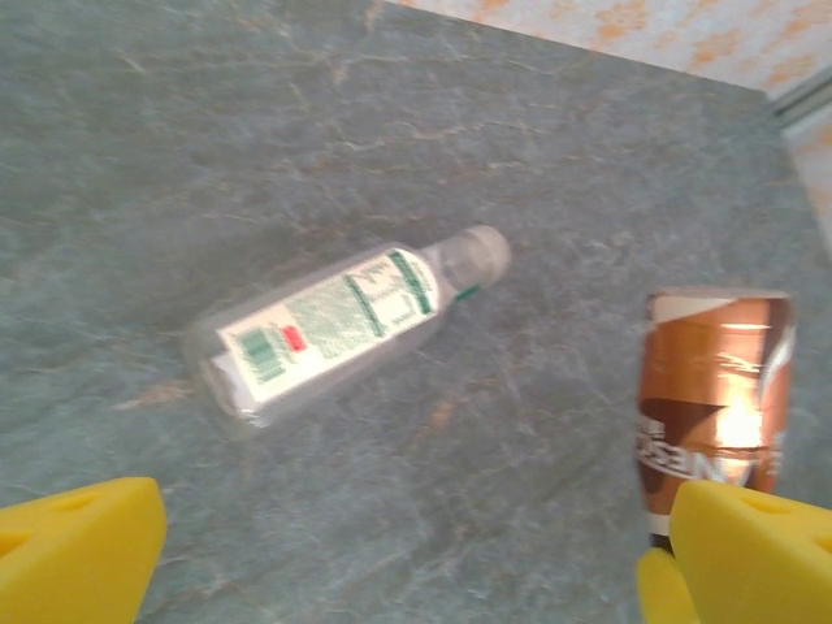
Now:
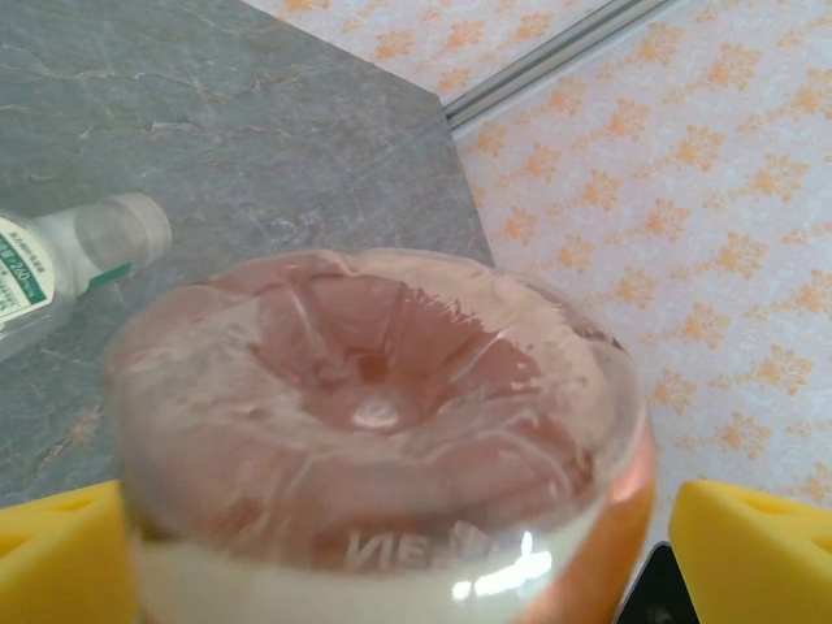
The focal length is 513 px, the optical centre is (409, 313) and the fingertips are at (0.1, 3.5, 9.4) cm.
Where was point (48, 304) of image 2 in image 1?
[435, 316]
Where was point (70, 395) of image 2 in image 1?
[432, 388]
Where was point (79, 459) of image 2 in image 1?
[438, 439]
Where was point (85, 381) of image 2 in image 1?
[442, 378]
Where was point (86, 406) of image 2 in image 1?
[442, 397]
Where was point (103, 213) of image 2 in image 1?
[458, 243]
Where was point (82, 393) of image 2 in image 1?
[440, 387]
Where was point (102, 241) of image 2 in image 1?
[456, 266]
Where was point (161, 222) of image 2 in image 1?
[503, 248]
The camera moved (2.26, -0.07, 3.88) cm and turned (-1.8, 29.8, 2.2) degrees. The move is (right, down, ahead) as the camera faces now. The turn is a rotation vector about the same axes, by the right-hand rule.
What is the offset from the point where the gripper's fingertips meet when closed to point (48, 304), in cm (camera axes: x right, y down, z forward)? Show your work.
Match in image 1: (435, 316)
Lens distortion: small
With the camera's turn undone = (435, 316) rotated by (1.8, -29.8, -2.2) degrees = (149, 303)
Shift in x = 149 - 48 = 101 px
Pixels from centre = 149 - 409 = -260 px
Depth = (focal length * move right - pixels from centre * move ahead) / shift = (513 * 2.26 - (-260) * 3.88) / 101 = (1159.38 - (-1008.8)) / 101 = 2168.18 / 101 = 21.5 cm
Right of the camera ~ -15.3 cm
Down from the camera ~ -0.4 cm
Offset = (right, down, depth) - fingertips = (-15.3, -0.4, 21.5) - (0.1, 3.5, 9.4) = (-15.4, -3.9, 12.1) cm
If I closed now, would that point be between the fingertips? no
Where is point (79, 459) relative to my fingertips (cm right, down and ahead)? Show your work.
Match in image 1: (438, 439)
Lens distortion: small
With the camera's turn undone = (438, 439) rotated by (1.8, -29.8, -2.2) degrees = (159, 439)
Shift in x = 159 - 79 = 80 px
Pixels from centre = 159 - 409 = -250 px
Depth = (focal length * move right - pixels from centre * move ahead) / shift = (513 * 2.26 - (-250) * 3.88) / 80 = (1159.38 - (-970)) / 80 = 2129.38 / 80 = 26.6 cm
Right of the camera ~ -17.3 cm
Down from the camera ~ 7.7 cm
Offset = (right, down, depth) - fingertips = (-17.3, 7.7, 26.6) - (0.1, 3.5, 9.4) = (-17.4, 4.2, 17.2) cm
If I closed now, would that point be between the fingertips? no
